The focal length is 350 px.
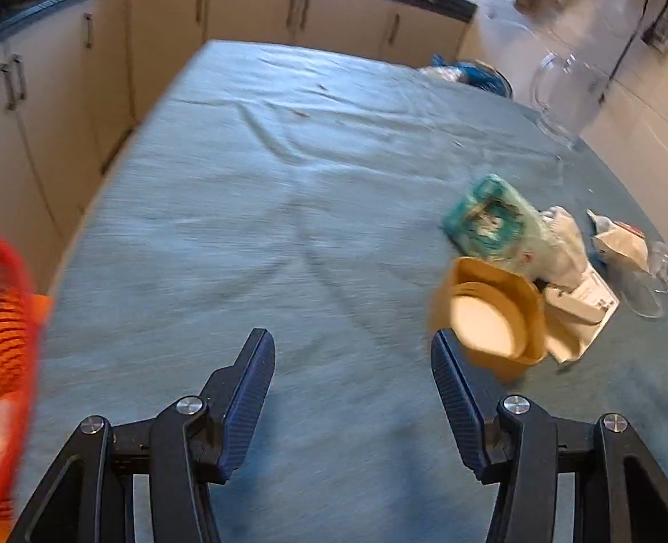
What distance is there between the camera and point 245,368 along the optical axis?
0.317ft

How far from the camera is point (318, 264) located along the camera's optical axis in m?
0.208

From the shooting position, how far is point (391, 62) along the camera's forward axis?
128.1 centimetres

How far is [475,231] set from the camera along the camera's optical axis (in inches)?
9.09

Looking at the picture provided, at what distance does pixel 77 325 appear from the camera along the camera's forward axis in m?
0.145

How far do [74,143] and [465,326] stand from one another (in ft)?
4.224

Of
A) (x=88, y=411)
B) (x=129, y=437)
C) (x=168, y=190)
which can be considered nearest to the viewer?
(x=129, y=437)

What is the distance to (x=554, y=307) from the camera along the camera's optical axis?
19.2 centimetres

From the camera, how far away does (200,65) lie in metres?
0.364

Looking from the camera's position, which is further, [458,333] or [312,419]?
[458,333]

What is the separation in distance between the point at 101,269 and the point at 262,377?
0.131m

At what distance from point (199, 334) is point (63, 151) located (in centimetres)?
113.8

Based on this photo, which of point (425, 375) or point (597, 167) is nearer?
point (425, 375)

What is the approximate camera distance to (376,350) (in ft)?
0.589

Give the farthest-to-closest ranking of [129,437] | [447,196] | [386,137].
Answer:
[386,137], [447,196], [129,437]

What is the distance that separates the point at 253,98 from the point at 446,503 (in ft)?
1.226

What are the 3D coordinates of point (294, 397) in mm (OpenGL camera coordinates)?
(-18, -59, -154)

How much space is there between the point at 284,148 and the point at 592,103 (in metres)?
0.537

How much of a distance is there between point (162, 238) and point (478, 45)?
1.419 metres

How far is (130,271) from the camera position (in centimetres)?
17.3

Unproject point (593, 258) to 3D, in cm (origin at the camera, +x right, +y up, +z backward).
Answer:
(26.1, 0.8, -28.3)

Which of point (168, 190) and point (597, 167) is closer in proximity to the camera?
point (168, 190)

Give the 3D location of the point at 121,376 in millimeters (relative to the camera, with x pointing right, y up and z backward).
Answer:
(-100, -51, -138)
